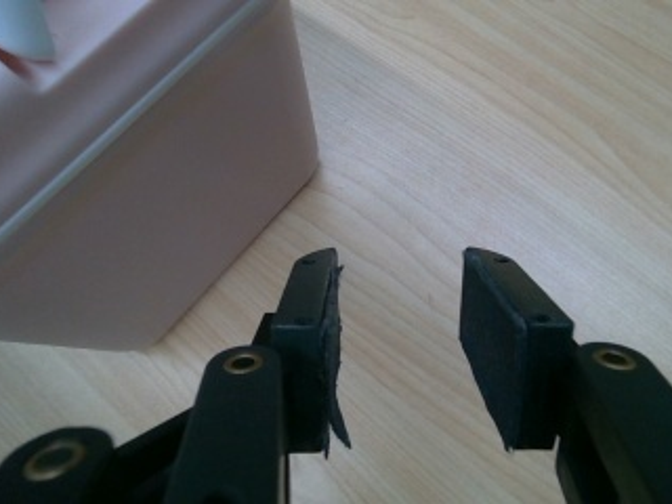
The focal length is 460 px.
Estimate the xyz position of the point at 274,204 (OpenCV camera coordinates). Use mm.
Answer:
(-30, -23, 229)

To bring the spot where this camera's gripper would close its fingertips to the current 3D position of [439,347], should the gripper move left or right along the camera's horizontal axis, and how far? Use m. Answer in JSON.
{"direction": "right", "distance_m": 0.036}

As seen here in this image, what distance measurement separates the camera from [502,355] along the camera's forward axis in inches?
3.06

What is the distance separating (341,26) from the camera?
0.921 ft

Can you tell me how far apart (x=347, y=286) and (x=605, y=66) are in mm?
200

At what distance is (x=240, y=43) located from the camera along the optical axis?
0.440 feet

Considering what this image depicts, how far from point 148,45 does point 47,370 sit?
190mm

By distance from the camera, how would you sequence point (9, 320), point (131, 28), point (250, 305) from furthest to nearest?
point (250, 305) → point (9, 320) → point (131, 28)

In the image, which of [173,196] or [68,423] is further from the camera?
[68,423]

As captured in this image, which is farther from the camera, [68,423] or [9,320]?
[68,423]

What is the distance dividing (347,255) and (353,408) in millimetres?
76

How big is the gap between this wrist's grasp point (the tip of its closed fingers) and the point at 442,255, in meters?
0.129

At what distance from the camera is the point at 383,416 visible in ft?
0.702

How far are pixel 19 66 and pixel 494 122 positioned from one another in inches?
8.69

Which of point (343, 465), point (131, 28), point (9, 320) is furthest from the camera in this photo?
point (343, 465)

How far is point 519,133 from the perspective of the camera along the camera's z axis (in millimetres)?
250

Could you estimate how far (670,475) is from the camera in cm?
4.5

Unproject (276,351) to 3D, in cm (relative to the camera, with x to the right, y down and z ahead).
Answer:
(-0.9, 1.6, 7.3)

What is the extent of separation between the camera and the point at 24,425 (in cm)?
22.8

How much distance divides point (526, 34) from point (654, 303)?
17.1 centimetres

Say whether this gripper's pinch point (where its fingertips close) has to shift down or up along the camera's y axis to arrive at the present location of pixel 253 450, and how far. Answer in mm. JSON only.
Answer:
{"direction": "down", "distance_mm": 16}

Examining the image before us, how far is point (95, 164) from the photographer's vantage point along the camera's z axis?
0.401ft

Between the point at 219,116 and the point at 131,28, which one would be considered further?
the point at 219,116

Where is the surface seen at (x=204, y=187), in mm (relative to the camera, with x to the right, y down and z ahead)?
(-49, -24, 173)

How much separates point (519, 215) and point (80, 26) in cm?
20.5

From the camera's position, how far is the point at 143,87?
0.393ft

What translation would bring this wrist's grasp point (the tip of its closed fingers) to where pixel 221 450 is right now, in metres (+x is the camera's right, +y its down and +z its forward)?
(-0.028, 0.016, -0.059)
